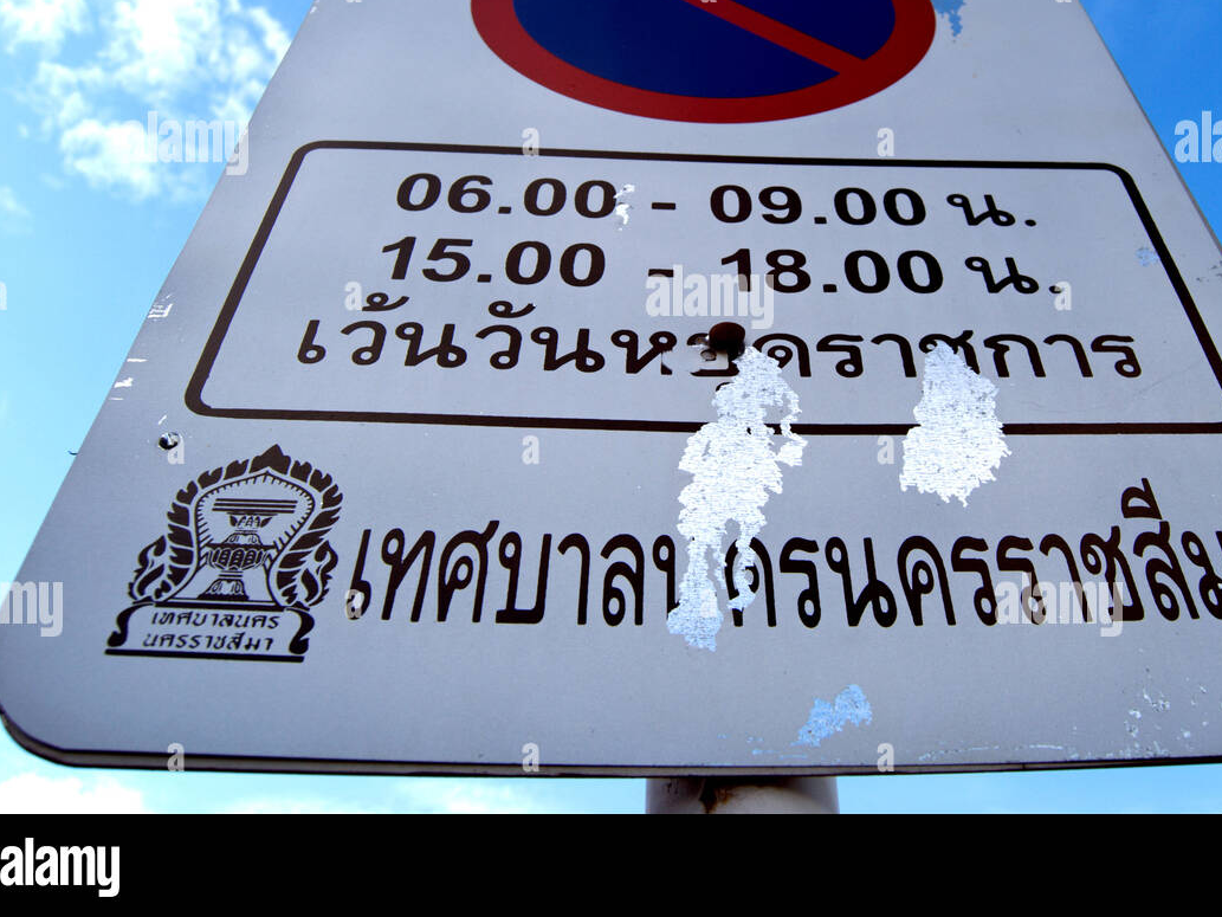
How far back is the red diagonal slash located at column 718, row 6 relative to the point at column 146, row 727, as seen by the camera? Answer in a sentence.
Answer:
The red diagonal slash located at column 718, row 6 is more remote from the camera than the point at column 146, row 727 by 37.2 cm.
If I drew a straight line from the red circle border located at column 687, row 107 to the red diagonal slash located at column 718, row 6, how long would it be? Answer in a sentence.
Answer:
The red circle border located at column 687, row 107 and the red diagonal slash located at column 718, row 6 are 14.2 cm apart.
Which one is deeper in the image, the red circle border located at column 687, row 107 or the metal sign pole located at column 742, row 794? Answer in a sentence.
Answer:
Of the pair the metal sign pole located at column 742, row 794 and the red circle border located at column 687, row 107, the one farther out is the red circle border.
